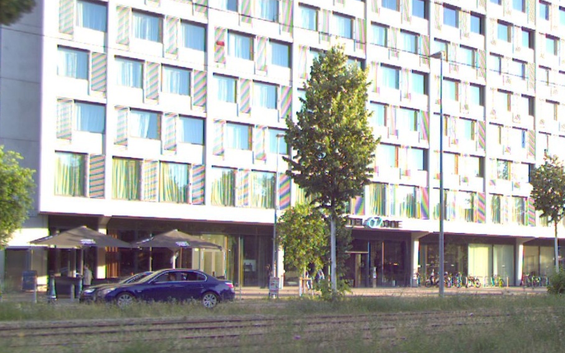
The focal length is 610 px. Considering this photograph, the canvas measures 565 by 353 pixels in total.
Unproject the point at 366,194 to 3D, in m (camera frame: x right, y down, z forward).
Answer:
(6.06, 1.26, 43.70)

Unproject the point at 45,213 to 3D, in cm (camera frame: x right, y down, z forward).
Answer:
(-1335, 216, 3708)

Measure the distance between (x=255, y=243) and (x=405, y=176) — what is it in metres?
35.9

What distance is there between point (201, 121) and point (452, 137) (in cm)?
2010

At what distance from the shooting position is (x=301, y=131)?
18.4m

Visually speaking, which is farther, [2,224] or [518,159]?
[518,159]

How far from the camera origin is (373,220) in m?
43.6

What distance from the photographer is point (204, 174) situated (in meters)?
39.0

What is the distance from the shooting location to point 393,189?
147ft

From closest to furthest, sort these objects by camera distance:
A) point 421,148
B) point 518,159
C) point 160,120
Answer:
point 160,120 < point 421,148 < point 518,159

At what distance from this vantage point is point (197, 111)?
129 feet

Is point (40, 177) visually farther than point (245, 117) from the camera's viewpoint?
No

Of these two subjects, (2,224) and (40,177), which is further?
(40,177)

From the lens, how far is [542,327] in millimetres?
8825

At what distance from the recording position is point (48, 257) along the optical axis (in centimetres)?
3719

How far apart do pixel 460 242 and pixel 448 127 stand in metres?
16.1

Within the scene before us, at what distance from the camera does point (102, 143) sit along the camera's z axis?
36.9 meters

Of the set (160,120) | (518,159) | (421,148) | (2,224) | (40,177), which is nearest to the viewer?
(2,224)

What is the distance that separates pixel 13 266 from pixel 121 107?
10515 mm

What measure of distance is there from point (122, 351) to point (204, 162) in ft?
105

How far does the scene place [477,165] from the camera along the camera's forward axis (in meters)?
48.9

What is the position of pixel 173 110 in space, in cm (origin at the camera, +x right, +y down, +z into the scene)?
(-644, -367, 3886)

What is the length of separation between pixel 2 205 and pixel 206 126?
14183mm
